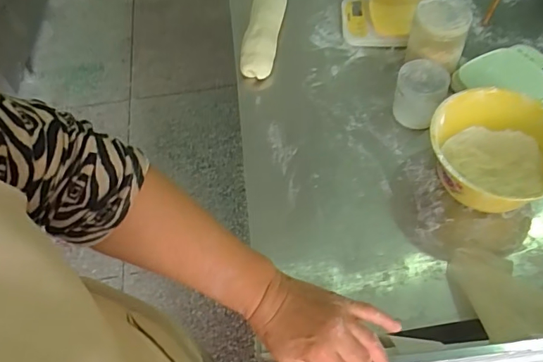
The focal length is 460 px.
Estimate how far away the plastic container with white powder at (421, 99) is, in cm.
78.4
